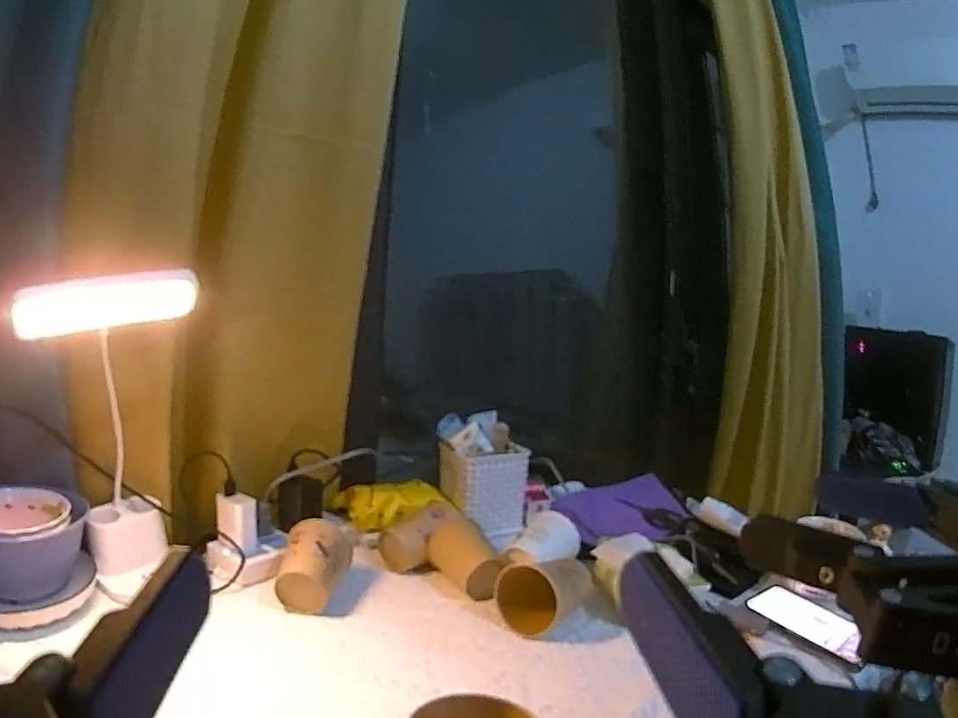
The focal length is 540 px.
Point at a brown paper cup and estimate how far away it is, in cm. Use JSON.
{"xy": [460, 550], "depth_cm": 55.5}
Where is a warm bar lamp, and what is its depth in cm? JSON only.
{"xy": [125, 531], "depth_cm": 48.9}
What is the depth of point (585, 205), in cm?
115.7
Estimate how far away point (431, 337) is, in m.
0.83
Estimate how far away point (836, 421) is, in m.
1.04
